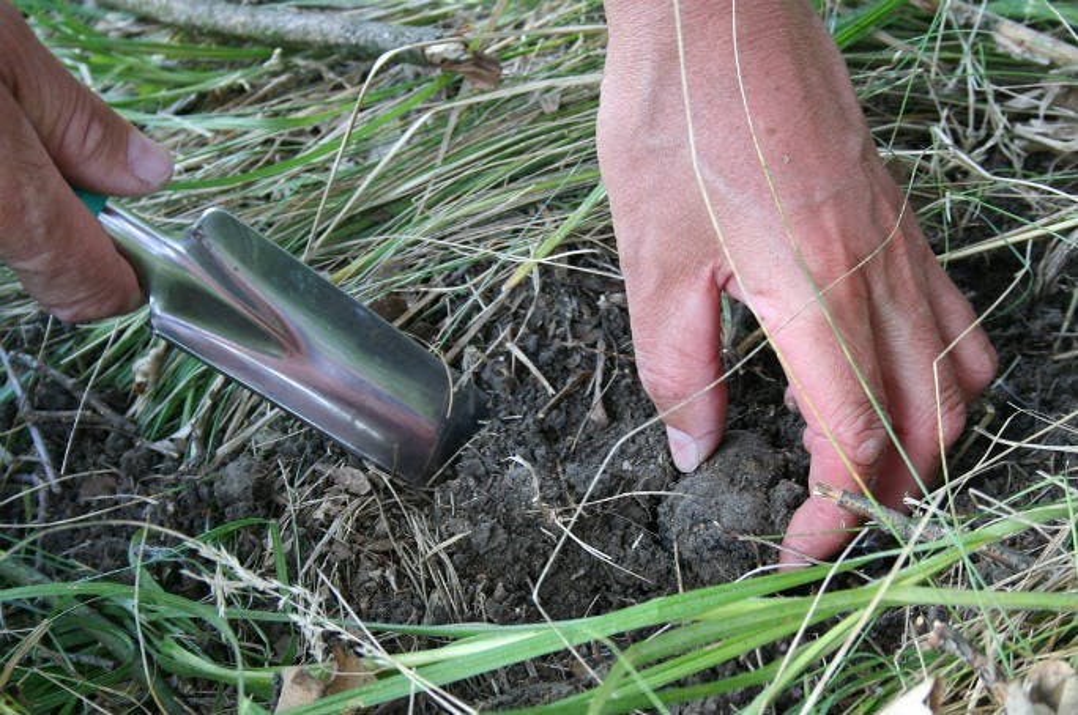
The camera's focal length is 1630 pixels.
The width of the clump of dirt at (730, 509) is 52 millimeters.
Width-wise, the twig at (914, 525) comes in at 6 millimeters.
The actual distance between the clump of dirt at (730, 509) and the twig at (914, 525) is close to 81 millimeters.
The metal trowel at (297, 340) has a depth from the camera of 617 millimeters.
